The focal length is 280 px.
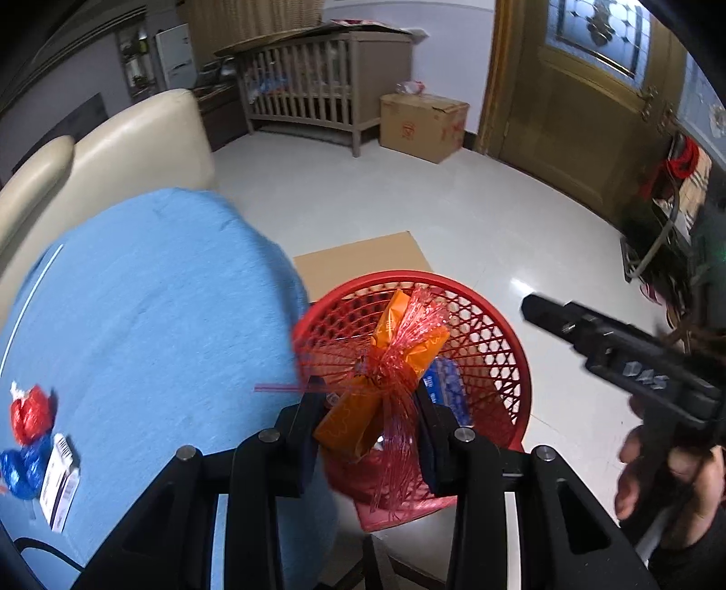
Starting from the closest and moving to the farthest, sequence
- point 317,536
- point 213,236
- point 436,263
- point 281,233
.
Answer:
point 317,536 < point 213,236 < point 436,263 < point 281,233

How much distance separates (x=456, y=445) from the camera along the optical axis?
7.2 centimetres

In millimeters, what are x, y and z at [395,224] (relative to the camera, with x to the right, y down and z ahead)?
(151, -394, 1226)

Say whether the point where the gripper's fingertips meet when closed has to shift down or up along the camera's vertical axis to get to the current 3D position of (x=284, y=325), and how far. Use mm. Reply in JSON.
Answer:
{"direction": "up", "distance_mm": 23}

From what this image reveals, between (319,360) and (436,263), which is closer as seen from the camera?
(319,360)

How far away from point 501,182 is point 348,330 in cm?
167.4

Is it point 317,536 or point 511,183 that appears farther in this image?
point 511,183

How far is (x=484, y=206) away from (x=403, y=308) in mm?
1481

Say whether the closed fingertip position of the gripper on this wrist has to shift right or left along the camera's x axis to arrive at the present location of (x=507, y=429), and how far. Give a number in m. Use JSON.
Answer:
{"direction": "right", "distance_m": 0.141}

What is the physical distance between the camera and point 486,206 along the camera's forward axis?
1.322 metres

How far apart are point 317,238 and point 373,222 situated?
0.266 meters

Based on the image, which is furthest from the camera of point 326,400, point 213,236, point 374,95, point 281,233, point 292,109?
point 292,109

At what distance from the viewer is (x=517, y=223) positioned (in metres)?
1.249

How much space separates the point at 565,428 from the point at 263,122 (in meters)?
2.956

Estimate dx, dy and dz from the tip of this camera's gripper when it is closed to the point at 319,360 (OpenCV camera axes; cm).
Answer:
(-4.7, 2.0, 17.2)

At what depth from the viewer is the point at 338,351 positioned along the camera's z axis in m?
0.328

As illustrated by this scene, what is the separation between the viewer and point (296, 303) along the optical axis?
0.982 feet

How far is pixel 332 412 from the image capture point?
9.0cm

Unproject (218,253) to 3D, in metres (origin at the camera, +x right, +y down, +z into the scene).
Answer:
(-0.155, -0.062, 0.268)

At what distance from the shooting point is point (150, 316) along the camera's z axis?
225mm

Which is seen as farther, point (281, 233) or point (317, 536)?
point (281, 233)

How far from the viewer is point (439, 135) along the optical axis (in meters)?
1.393

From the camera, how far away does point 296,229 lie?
1229 millimetres

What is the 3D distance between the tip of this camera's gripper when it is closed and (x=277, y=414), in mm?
84

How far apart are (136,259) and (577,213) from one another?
210.2 cm

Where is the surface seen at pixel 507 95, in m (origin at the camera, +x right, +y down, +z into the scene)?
(0.969, -1.435, 1.255)

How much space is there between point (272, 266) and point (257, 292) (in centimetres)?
3.9
